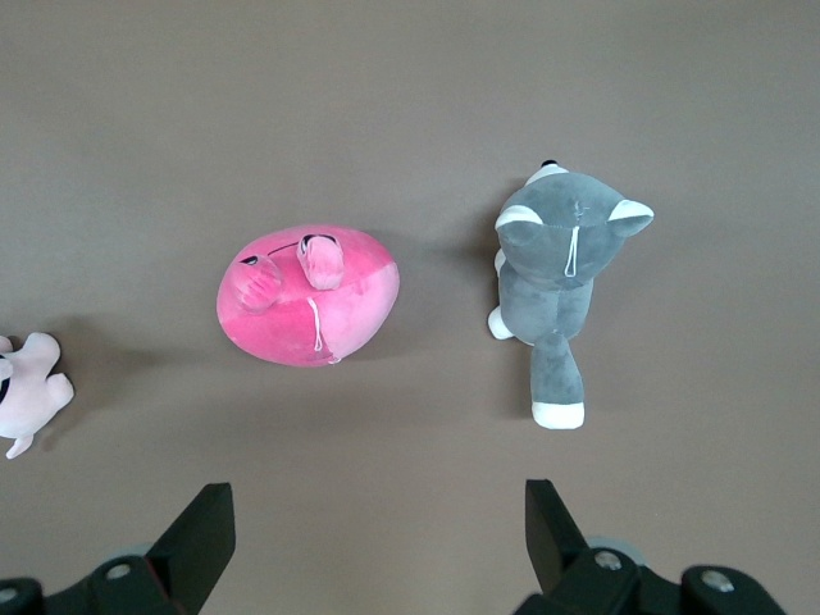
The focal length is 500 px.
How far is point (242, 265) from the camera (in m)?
0.42
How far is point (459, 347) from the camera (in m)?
0.61
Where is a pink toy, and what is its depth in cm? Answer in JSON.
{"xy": [309, 291], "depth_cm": 44.0}
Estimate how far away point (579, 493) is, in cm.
62.8
